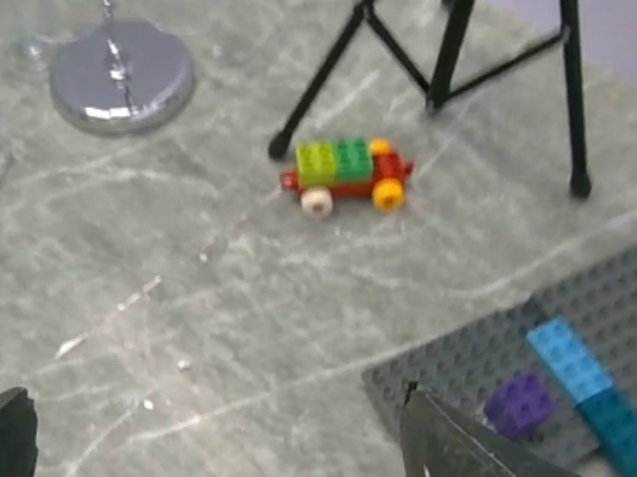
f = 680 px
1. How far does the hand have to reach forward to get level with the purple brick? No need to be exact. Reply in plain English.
It's 0.18 m.
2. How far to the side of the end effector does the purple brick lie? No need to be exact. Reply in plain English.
0.20 m to the right or so.
